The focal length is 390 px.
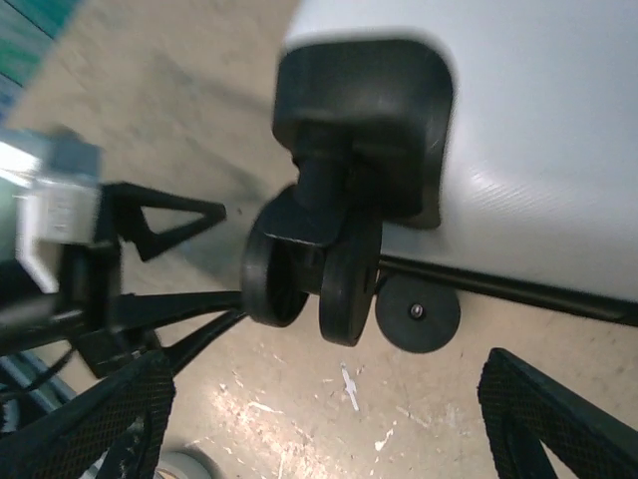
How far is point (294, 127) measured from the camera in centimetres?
14.3

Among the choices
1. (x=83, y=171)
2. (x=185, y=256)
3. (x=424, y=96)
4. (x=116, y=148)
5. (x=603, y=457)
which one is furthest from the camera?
(x=116, y=148)

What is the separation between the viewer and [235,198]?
1.225ft

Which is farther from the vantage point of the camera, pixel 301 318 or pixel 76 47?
pixel 76 47

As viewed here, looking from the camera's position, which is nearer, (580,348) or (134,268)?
(580,348)

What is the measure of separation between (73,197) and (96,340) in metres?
0.078

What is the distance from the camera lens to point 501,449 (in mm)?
85

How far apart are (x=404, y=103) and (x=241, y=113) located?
0.302m

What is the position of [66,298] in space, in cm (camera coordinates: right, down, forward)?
(-13.2, 3.2, 20.3)

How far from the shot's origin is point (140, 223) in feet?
0.944

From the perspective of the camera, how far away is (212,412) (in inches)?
13.00

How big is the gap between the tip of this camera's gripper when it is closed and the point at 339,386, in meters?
0.229

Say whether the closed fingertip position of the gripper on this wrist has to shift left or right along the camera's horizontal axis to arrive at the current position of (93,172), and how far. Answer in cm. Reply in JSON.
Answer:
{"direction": "left", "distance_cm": 11.4}

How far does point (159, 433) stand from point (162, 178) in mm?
354

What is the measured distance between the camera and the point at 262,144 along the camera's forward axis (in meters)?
0.379

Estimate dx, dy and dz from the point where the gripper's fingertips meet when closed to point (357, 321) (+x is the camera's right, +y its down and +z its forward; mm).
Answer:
(13, 0, 54)

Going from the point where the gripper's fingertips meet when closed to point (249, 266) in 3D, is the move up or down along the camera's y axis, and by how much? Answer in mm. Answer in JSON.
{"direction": "up", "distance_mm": 22}

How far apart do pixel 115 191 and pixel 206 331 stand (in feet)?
0.401

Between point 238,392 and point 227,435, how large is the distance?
0.114 feet

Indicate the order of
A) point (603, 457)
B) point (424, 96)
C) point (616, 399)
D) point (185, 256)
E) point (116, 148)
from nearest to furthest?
1. point (603, 457)
2. point (424, 96)
3. point (616, 399)
4. point (185, 256)
5. point (116, 148)

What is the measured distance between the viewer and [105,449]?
0.069 metres

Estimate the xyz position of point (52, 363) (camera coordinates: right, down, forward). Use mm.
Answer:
(-267, 126, 387)

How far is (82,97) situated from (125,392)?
50.2 cm

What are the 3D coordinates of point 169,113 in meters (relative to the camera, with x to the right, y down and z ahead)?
(-0.162, -0.134, 0.421)

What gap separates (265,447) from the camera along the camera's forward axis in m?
0.312

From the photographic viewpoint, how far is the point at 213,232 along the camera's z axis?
372 millimetres

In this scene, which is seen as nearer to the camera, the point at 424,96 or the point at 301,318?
the point at 424,96
